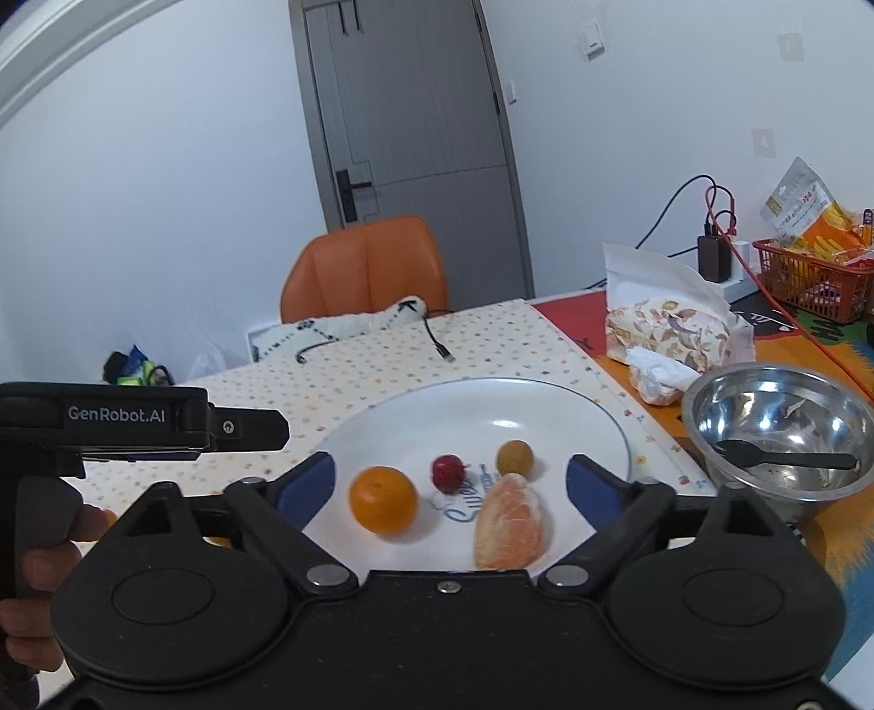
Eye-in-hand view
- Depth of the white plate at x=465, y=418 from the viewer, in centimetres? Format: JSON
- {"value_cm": 32.1}
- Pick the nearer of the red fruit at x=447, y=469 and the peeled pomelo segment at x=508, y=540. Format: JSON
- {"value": "peeled pomelo segment"}
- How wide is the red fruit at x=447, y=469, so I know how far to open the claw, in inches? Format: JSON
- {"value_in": 0.9}
